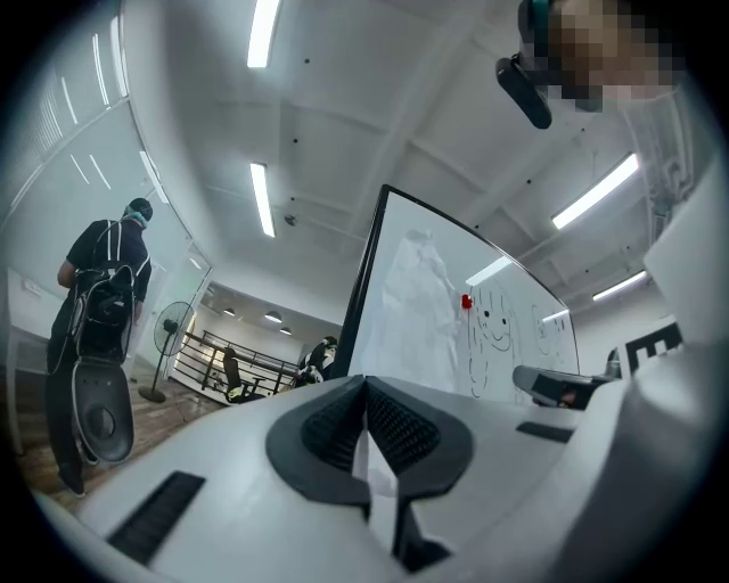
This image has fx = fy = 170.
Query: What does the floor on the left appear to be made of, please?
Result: It looks like wood.
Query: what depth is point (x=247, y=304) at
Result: 393 centimeters
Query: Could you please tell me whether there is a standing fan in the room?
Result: Yes, there is a standing fan on the left side of the room.
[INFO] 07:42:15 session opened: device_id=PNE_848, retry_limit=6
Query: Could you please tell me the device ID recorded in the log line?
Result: The device ID is PNE_848.
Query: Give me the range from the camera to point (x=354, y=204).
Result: 289 centimeters
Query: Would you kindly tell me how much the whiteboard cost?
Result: Sorry, I can't tell from the photo.
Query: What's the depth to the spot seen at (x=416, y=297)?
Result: 29 centimeters
